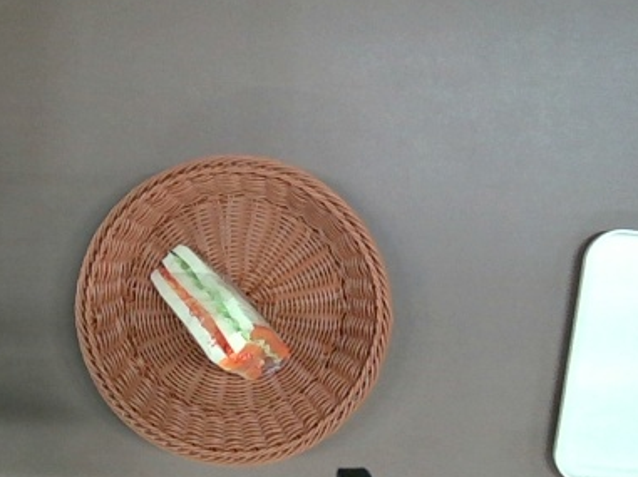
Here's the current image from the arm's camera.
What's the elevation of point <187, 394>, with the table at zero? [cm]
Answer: 1.7
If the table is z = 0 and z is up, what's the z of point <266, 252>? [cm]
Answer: 1.5
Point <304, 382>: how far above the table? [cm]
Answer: 2.0
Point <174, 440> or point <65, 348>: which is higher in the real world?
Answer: point <174, 440>
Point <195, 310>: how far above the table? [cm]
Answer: 9.2
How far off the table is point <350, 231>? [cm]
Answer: 5.3
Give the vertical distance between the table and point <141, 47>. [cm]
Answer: 0.0
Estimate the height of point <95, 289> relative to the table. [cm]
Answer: 4.9
